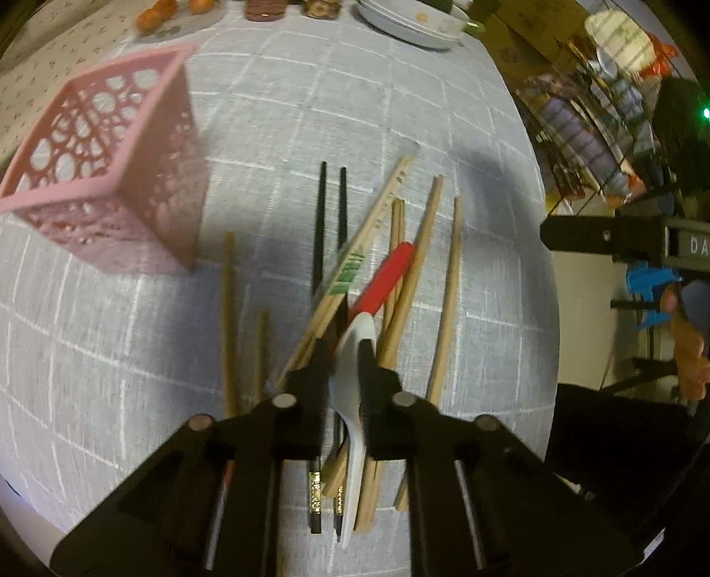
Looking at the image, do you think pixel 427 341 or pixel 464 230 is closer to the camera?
pixel 427 341

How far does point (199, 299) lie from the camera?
0.138m

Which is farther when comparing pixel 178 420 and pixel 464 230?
pixel 464 230

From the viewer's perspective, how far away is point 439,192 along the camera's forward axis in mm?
201

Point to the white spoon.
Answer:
(353, 356)

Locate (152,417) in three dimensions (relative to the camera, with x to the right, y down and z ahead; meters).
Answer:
(-0.109, 0.079, 0.113)

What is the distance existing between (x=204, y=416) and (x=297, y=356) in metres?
0.072

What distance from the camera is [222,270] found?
14.5 cm

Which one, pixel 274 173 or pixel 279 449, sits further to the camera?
pixel 274 173

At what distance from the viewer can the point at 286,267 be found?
0.156 m

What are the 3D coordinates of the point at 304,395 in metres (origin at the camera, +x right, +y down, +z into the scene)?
(-0.013, 0.038, 0.083)

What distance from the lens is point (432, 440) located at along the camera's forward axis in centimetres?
6.0

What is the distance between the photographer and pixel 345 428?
0.141 meters

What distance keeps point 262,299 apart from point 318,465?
102 millimetres

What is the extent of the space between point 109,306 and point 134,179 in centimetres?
10.8

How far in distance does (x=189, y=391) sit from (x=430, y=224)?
19.2 cm

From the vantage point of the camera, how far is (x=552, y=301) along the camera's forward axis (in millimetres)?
212

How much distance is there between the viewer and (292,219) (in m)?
0.164
